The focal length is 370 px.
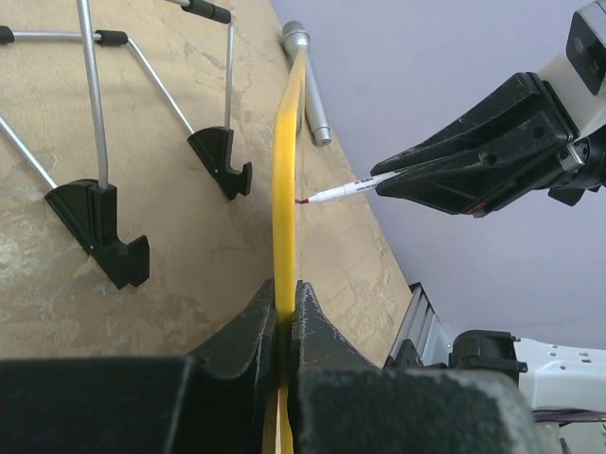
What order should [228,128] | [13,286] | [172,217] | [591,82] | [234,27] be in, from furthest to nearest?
1. [234,27]
2. [228,128]
3. [172,217]
4. [591,82]
5. [13,286]

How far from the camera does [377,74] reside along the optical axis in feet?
2.223

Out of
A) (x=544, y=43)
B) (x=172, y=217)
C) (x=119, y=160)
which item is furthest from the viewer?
(x=544, y=43)

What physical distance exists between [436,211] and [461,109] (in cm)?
18.5

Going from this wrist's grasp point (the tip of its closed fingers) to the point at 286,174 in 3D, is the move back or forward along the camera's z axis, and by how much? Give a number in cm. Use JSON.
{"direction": "back", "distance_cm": 5.3}

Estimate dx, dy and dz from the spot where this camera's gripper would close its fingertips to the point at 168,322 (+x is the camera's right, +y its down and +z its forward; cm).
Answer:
(-9.0, 4.0, 10.7)

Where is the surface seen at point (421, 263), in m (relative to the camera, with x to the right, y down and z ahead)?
(0.223, 0.066, 0.730)

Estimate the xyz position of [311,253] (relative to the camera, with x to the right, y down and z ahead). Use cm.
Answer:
(0.3, 2.8, 45.5)

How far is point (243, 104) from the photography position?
0.457 metres

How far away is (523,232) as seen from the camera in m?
0.646

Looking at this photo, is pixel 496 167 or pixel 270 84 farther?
pixel 270 84

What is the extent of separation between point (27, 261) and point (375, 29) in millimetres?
657

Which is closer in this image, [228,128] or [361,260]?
[228,128]

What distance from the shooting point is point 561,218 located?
617 mm

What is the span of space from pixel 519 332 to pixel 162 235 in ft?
2.240

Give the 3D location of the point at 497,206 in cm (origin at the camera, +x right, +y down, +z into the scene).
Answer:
(15.1, -1.9, 29.3)

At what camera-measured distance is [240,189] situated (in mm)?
353

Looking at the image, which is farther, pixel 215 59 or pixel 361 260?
pixel 361 260

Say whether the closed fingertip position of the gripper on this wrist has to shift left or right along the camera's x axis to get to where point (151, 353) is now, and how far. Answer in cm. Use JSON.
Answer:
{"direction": "left", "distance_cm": 9.3}

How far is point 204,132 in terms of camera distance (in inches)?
13.27

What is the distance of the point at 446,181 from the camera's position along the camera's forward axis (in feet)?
0.923

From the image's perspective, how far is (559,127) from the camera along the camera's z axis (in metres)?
0.233

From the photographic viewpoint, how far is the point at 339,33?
0.687 metres

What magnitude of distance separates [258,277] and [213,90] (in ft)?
0.717

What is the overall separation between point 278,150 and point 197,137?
0.885 feet

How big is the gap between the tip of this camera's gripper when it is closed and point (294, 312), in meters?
0.036

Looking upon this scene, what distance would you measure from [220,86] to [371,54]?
1.194 feet
